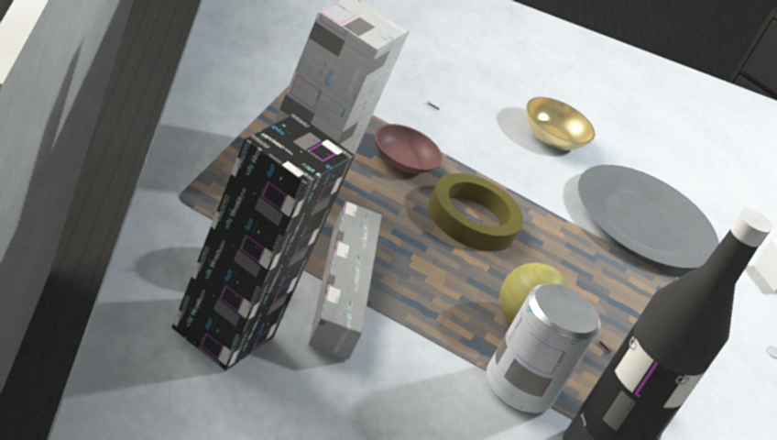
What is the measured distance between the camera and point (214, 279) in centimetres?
121.3

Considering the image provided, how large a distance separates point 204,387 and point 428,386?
22.8 centimetres

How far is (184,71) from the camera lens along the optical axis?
1.599 metres

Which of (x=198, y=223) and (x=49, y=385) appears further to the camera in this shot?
(x=49, y=385)

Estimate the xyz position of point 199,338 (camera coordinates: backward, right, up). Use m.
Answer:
(-1.249, -0.169, -0.106)

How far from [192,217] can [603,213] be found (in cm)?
53.5

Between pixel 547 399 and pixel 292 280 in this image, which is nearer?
pixel 292 280

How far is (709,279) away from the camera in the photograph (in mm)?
1204

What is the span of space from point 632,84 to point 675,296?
2.736 feet

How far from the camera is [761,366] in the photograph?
1571 millimetres

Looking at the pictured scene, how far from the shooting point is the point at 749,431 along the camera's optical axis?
1.468 m

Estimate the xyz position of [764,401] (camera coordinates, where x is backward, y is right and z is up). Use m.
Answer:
(-1.520, 0.408, -0.197)

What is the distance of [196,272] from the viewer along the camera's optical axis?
122.2cm

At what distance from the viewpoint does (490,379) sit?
4.457ft

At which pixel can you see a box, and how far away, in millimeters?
(261, 238), 1169 millimeters

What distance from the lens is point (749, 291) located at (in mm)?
1687

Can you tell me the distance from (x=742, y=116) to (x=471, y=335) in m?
0.823

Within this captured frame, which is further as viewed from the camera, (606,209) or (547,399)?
(606,209)
